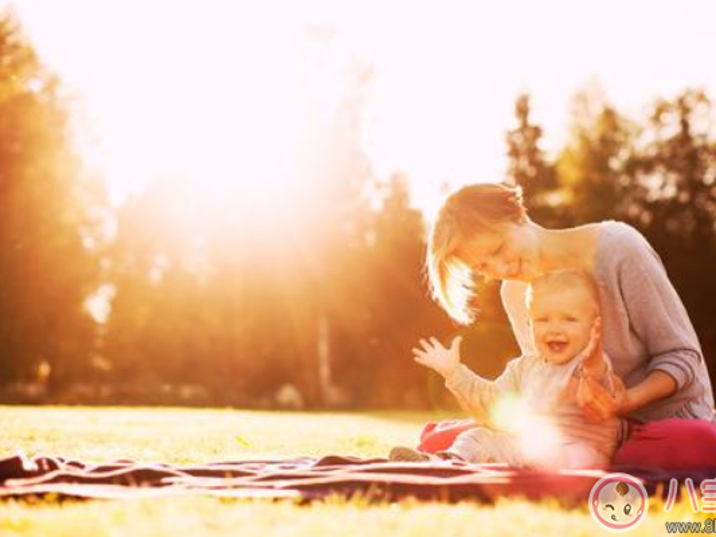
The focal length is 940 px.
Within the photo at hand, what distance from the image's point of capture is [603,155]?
40.3 metres

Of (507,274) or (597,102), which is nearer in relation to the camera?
(507,274)

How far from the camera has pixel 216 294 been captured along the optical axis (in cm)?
3498

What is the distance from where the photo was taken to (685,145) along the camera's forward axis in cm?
4078

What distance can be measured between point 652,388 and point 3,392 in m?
26.1

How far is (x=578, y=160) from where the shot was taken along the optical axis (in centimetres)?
4066

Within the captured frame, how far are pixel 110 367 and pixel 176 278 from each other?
5.67m

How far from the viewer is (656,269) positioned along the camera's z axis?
18.2ft

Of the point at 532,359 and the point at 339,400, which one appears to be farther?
the point at 339,400

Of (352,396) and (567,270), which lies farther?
(352,396)

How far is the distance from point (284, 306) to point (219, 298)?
119 inches

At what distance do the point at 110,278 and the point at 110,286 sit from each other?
647mm

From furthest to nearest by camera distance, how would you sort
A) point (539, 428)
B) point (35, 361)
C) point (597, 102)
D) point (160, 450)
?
point (597, 102) > point (35, 361) > point (160, 450) > point (539, 428)

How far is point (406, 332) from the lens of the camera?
33074 millimetres

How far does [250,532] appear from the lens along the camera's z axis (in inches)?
123

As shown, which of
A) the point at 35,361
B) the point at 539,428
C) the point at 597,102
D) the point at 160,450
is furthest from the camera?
the point at 597,102

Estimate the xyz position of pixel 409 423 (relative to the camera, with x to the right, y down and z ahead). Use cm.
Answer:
(88, 267, 1618)

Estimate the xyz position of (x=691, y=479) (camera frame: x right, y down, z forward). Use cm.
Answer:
(147, 93, 414)

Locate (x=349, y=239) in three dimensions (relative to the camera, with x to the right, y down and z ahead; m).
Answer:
(-0.28, -0.99, 32.23)

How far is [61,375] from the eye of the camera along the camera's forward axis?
34.8m

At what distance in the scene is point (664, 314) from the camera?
5398 mm

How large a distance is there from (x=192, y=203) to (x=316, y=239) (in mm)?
6172

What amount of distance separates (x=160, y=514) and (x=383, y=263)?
97.3 feet
